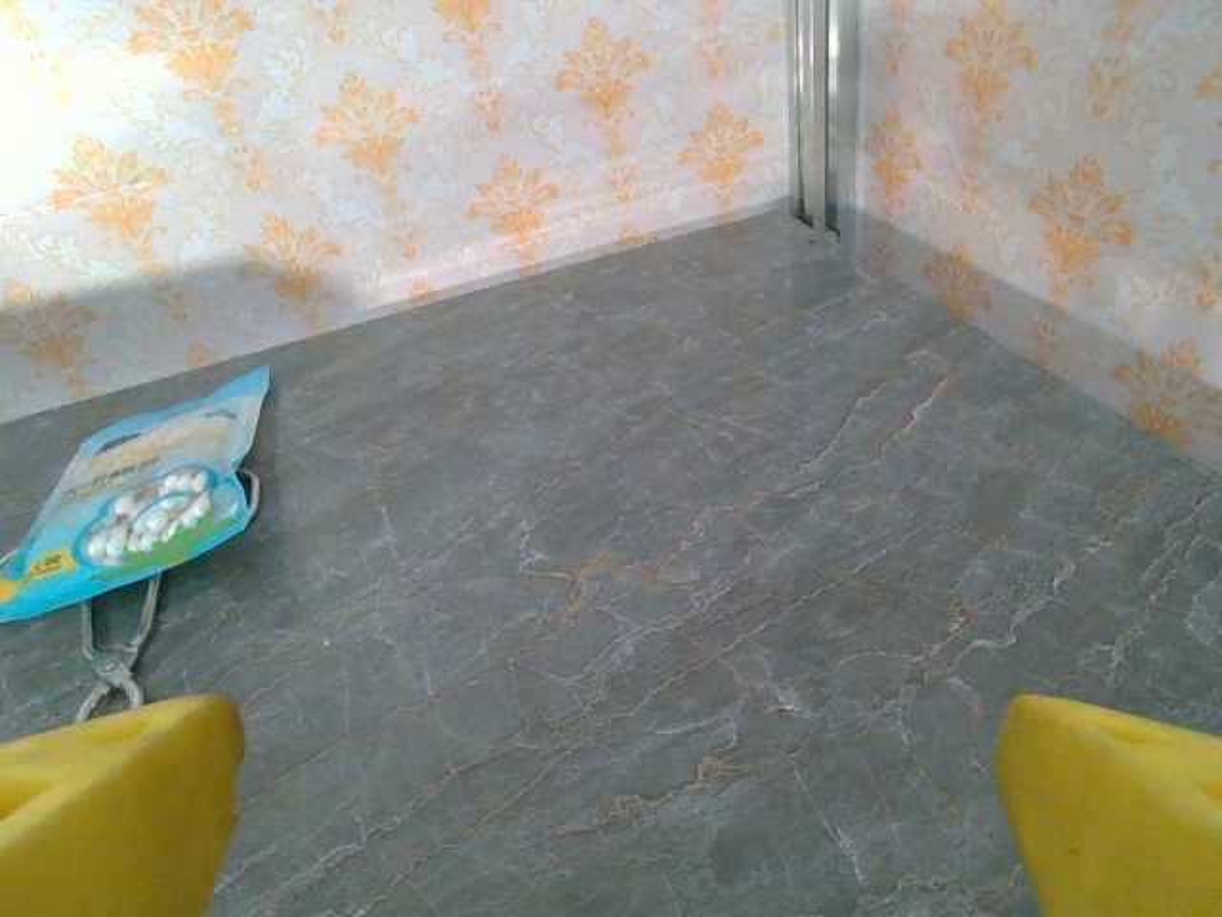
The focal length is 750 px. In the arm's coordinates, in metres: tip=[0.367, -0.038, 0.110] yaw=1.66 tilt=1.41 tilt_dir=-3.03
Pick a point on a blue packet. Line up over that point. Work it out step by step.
Blue packet: at (149, 495)
Going straight down, the gripper lands: below the picture
Offset right in the picture ≈ -0.198 m
Offset up in the picture ≈ 0.170 m
Picture right, in the arm's axes = (cos(yaw), sin(yaw)) = (cos(1.66), sin(1.66)) = (-0.089, 0.996)
Picture up, in the arm's axes = (-sin(yaw), cos(yaw)) = (-0.996, -0.089)
Move = offset right * picture right + offset up * picture up = -0.198 * (-0.089, 0.996) + 0.170 * (-0.996, -0.089) = (-0.152, -0.212) m
New position = tip + move = (0.367, -0.038) + (-0.152, -0.212) = (0.215, -0.250) m
Length of the move = sqrt((-0.152)^2 + (-0.212)^2) = 0.261 m
Lined up already (within 0.02 m)? 0.261 >= 0.02, so no
